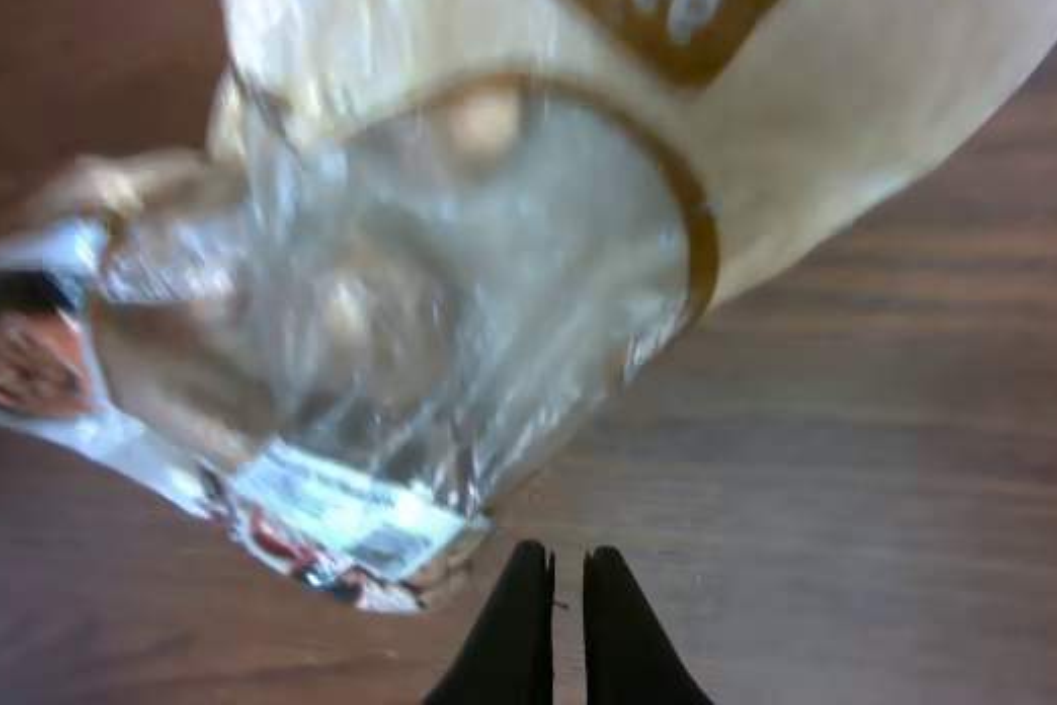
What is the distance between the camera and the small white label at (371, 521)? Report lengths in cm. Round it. I'd estimate 16 cm.
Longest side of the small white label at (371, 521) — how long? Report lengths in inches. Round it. Estimated 2 in.
